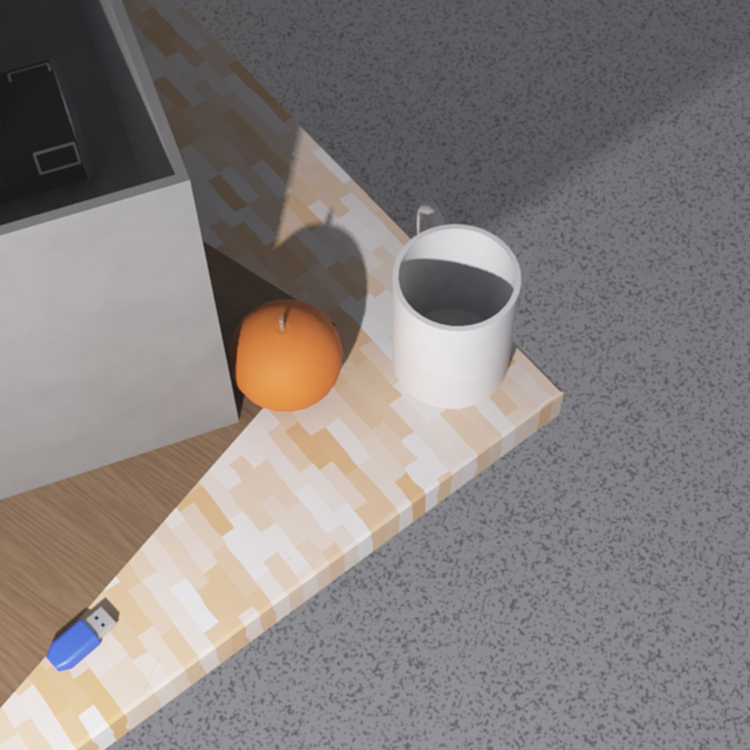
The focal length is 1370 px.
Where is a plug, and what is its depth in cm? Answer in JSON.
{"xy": [79, 640], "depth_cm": 69.7}
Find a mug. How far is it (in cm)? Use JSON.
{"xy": [453, 295], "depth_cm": 78.9}
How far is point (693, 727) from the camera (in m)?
1.56
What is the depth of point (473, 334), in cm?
70.5
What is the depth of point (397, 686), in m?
1.58
